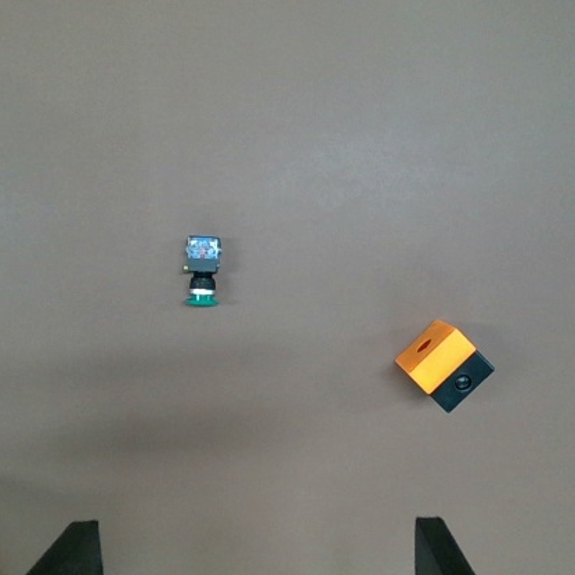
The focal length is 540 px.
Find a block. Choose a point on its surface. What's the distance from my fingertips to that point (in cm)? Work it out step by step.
Where the fingertips would meet: pixel (258, 528), depth ≈ 16.4 cm
Block: pixel (442, 360), depth ≈ 57.7 cm
Ahead = object depth - fingertip depth = 57.7 - 16.4 = 41.3 cm
Right of the fingertips ≈ 17.2 cm
Down from the fingertips ≈ -3.2 cm
Total distance = √(ahead² + right² + down²) = √(41.3² + 17.2² + (-3.2)²) = 44.9 cm
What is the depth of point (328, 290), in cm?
64.0
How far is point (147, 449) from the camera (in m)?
0.667
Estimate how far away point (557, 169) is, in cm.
62.1
